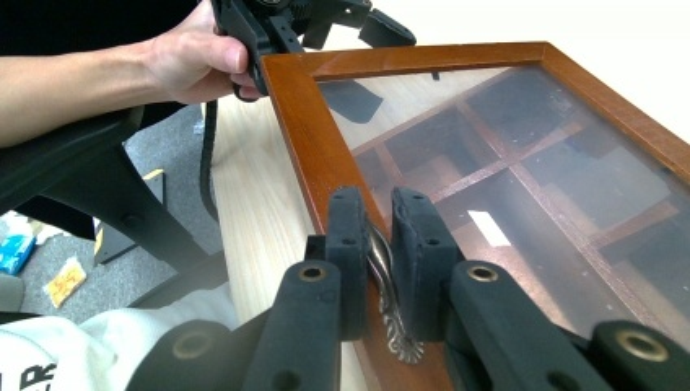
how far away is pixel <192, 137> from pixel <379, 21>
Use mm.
About 1684 mm.
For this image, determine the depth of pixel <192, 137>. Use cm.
About 175.1 cm.
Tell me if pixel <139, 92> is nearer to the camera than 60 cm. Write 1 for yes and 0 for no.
1
